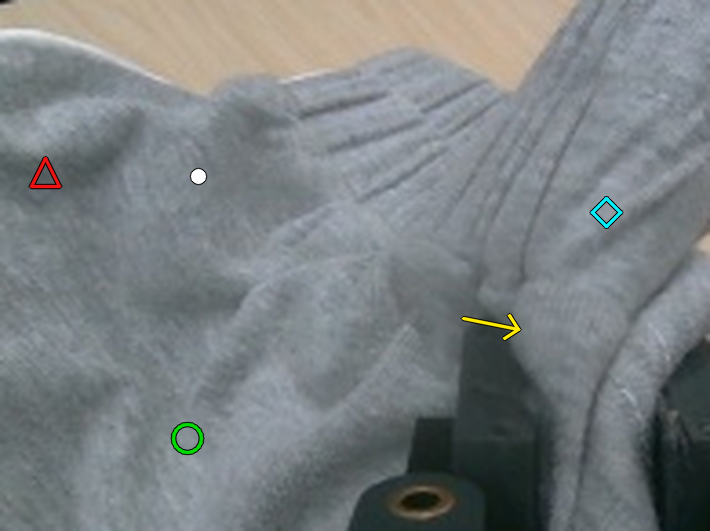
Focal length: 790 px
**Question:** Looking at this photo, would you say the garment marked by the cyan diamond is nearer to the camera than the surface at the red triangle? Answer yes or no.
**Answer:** yes

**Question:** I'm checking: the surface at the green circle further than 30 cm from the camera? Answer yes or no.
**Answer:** no

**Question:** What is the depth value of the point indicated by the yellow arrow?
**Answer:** ~9.8 cm

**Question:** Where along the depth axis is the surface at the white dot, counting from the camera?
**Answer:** ~16.9 cm

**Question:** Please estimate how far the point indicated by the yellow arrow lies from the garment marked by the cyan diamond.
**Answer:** ~1.8 cm

